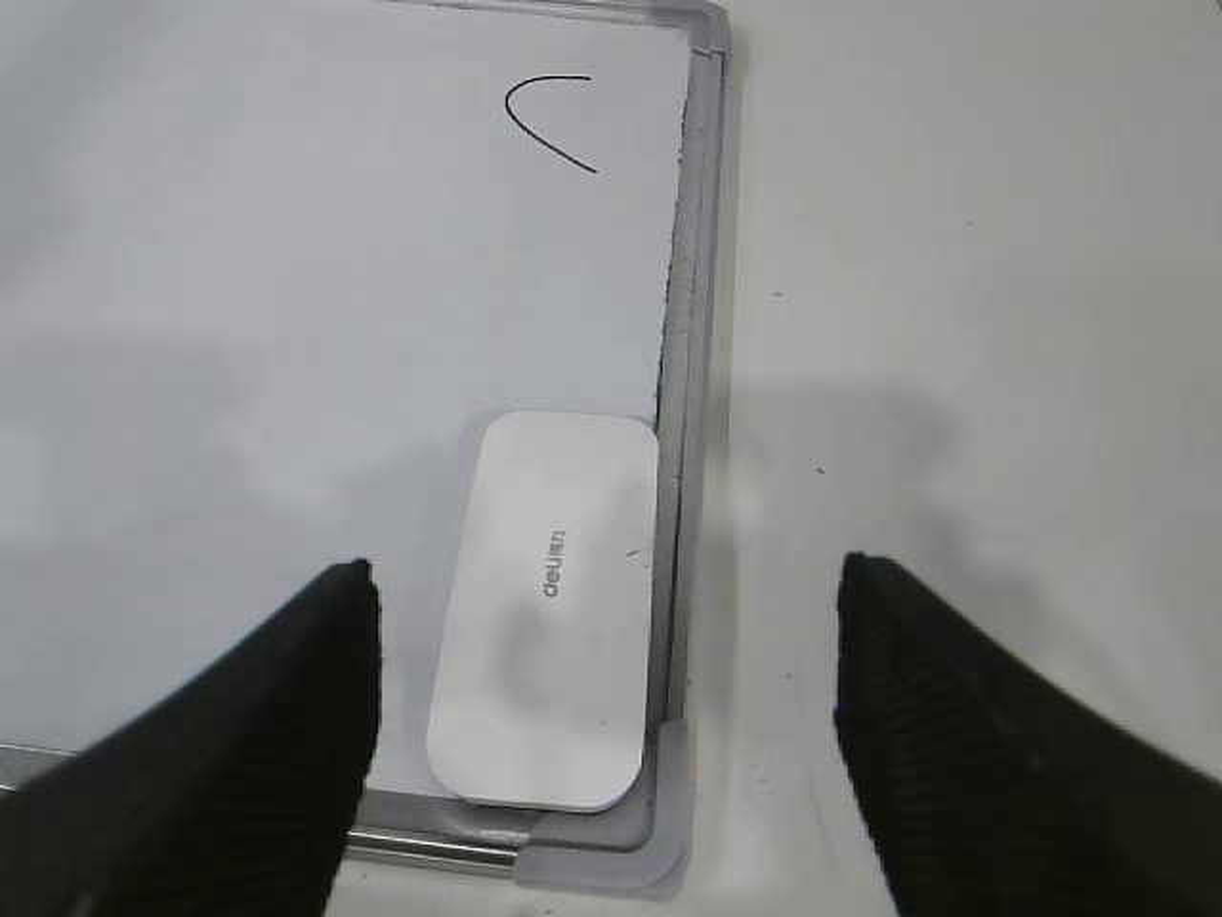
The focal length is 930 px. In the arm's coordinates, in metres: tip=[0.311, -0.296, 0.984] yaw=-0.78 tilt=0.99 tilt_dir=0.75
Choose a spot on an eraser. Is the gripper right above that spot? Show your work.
Eraser: at (545, 606)
Spot straight below the gripper: (565, 836)
Error right in the image ≈ -0.007 m
Error up in the image ≈ 0.059 m
Image right, in the arm's axes = (cos(yaw), sin(yaw)) = (cos(-0.78), sin(-0.78)) = (0.711, -0.703)
Image up, in the arm's axes = (-sin(yaw), cos(yaw)) = (0.703, 0.711)
Move = error right × image right + error up × image up = -0.007 × (0.711, -0.703) + 0.059 × (0.703, 0.711) = (0.036, 0.047) m
Target = tip + move = (0.311, -0.296) + (0.036, 0.047) = (0.347, -0.249) m
Distance to move = √(0.036² + 0.047²) = 0.059 m
Lined up (within 0.02 m)? 0.059 ≥ 0.02, so no
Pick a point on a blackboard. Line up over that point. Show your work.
Blackboard: at (692, 285)
Spot straight below the gripper: (565, 836)
Error right in the image ≈ 0.055 m
Error up in the image ≈ 0.223 m
Image right, in the arm's axes = (cos(yaw), sin(yaw)) = (cos(-0.78), sin(-0.78)) = (0.711, -0.703)
Image up, in the arm's axes = (-sin(yaw), cos(yaw)) = (0.703, 0.711)
Move = error right × image right + error up × image up = 0.055 × (0.711, -0.703) + 0.223 × (0.703, 0.711) = (0.196, 0.120) m
Target = tip + move = (0.311, -0.296) + (0.196, 0.120) = (0.507, -0.176) m
Distance to move = √(0.196² + 0.120²) = 0.230 m
Lined up to begin with (within 0.02 m)? 0.230 ≥ 0.02, so no
